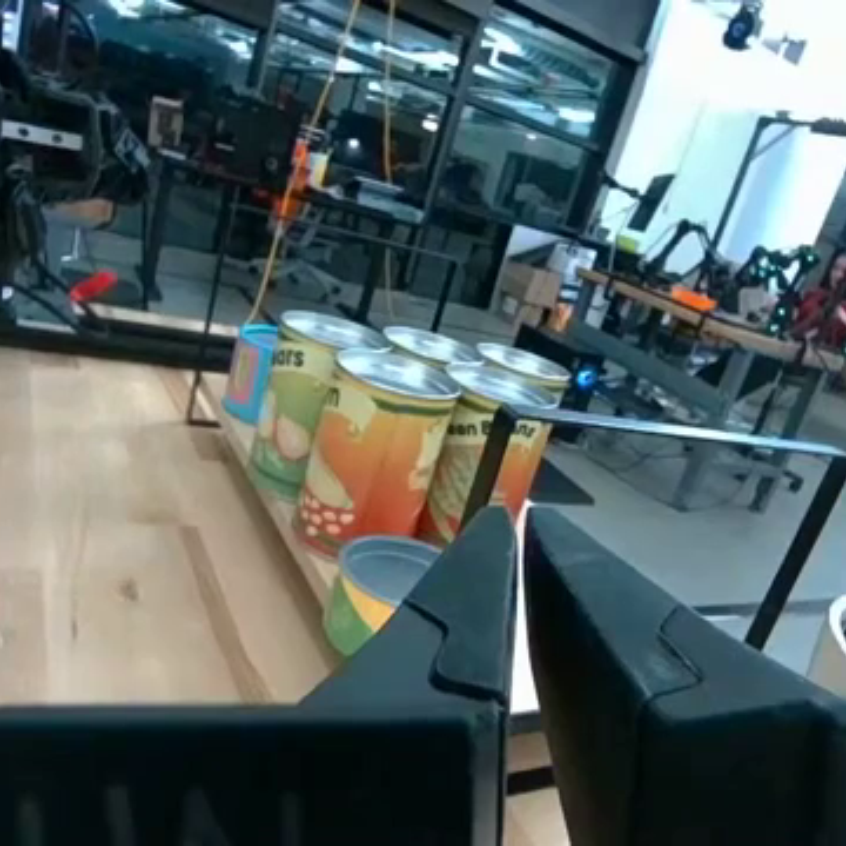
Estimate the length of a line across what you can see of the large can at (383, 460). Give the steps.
Actual span ≈ 6.1 cm
Opposite edges: (316, 441), (431, 474)
Span in the image = √((431 − 316)² + (474 − 441)²) = 120 px
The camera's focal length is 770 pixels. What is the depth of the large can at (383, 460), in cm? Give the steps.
Depth = focal length × actual span / span in the image = 770 × 6.1 / 120 = 39.1 cm
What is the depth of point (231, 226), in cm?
435.5
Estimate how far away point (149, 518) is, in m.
0.466
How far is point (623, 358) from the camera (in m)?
3.585
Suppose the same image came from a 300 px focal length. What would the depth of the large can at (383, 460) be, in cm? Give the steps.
Depth = focal length × actual span / span in the image = 300 × 6.1 / 120 = 15.2 cm
